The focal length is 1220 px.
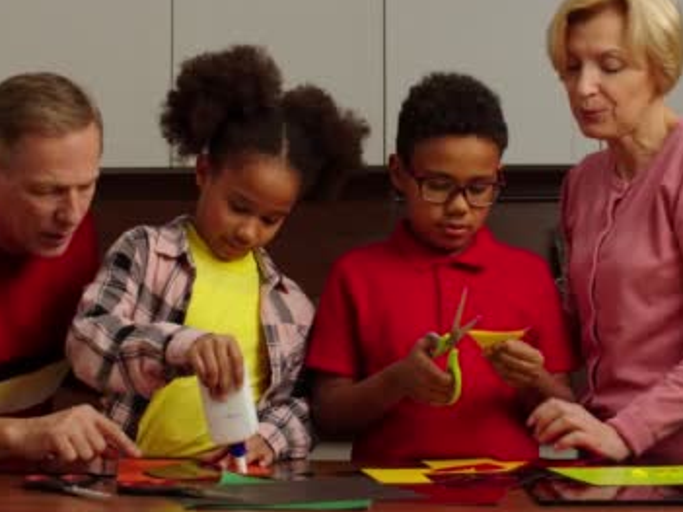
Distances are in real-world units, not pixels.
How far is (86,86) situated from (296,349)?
4.28 feet

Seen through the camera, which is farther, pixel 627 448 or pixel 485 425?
pixel 485 425

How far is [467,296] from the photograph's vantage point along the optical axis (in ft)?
5.40

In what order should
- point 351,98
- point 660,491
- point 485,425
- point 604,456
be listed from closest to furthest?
point 660,491 → point 604,456 → point 485,425 → point 351,98

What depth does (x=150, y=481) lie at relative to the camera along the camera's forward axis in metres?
1.15

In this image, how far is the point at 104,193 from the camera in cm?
295

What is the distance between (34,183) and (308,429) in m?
0.45

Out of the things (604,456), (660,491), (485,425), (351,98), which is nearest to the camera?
(660,491)

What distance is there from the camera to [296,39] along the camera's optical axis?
8.79 feet

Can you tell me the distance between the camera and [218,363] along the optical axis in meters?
1.25

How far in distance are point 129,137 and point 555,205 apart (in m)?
1.03

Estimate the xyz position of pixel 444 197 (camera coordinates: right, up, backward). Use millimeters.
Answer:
(135, 77, -1604)

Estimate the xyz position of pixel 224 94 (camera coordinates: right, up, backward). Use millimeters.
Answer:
(-154, 213, -1609)

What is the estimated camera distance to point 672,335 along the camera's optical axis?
4.72 ft

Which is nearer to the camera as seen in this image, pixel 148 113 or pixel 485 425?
pixel 485 425

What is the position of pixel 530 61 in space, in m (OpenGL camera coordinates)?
(0.41, 0.42, -2.67)

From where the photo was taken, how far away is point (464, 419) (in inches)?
62.3

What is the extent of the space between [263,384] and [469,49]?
136 centimetres

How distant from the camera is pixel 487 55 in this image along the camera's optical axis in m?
2.67

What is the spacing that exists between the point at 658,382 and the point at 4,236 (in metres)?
0.80

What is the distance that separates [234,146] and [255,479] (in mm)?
528

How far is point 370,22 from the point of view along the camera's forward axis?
8.81 ft

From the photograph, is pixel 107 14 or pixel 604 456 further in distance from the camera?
pixel 107 14
